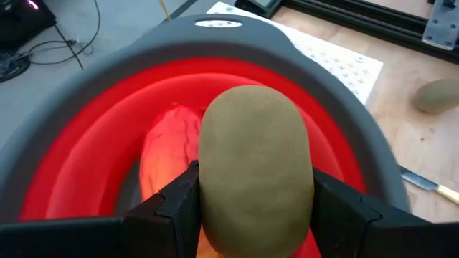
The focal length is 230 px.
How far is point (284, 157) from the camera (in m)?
0.08
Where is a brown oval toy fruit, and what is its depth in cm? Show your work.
Pixel: (257, 183)
Opposite edges: (199, 172), (311, 172)
Span in the image = 311 - 199 = 112 px
True span ≈ 4.1 cm
Distance = focal length × true span / span in the image = 230 × 4.1 / 112 = 8.4 cm
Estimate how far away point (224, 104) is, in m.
0.09
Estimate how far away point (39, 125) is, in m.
0.13
